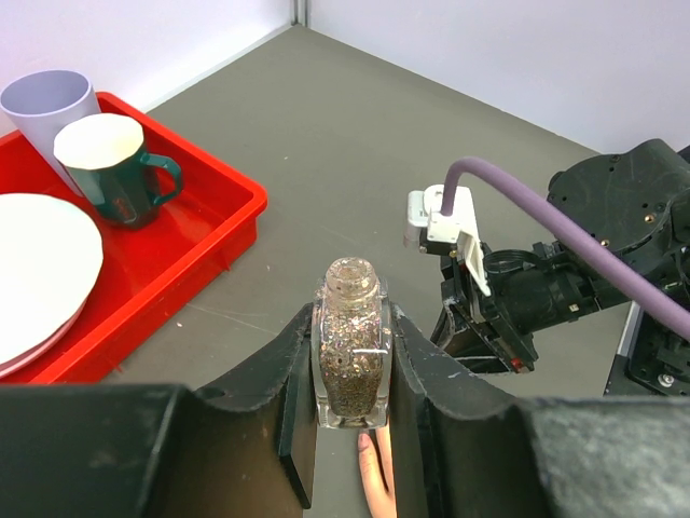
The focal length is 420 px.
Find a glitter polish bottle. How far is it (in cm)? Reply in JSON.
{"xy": [350, 323], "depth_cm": 10.4}
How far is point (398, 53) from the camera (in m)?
0.769
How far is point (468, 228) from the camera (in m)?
0.266
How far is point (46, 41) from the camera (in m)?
0.495
